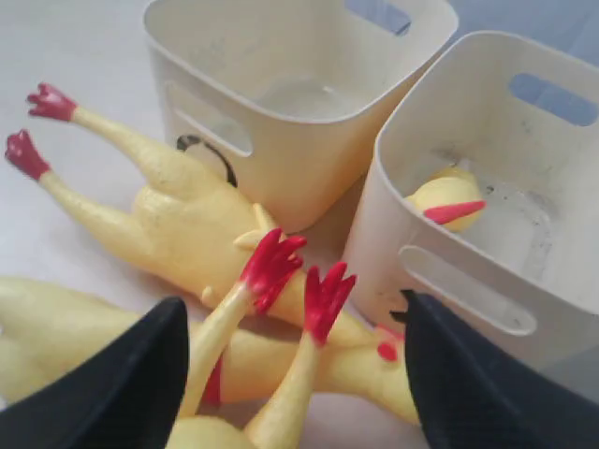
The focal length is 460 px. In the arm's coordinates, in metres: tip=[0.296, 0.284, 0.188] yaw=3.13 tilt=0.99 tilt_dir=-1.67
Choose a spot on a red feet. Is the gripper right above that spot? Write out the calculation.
Red feet: pixel (51, 102)
Spot straight below the gripper: (250, 431)
Gap right in the picture ≈ -0.152 m
Gap up in the picture ≈ 0.201 m
Picture right, in the arm's axes = (cos(yaw), sin(yaw)) = (cos(3.13), sin(3.13)) = (-1.000, 0.012)
Picture up, in the arm's axes = (-sin(yaw), cos(yaw)) = (-0.012, -1.000)
Move = gap right · picture right + gap up · picture up = -0.152 · (-1.000, 0.012) + 0.201 · (-0.012, -1.000) = (0.150, -0.203) m
New position = tip + move = (0.296, 0.284) + (0.150, -0.203) = (0.446, 0.081) m
Length of the move = √(0.150² + (-0.203)²) = 0.252 m
Lined up (within 0.02 m)? 0.252 ≥ 0.02, so no
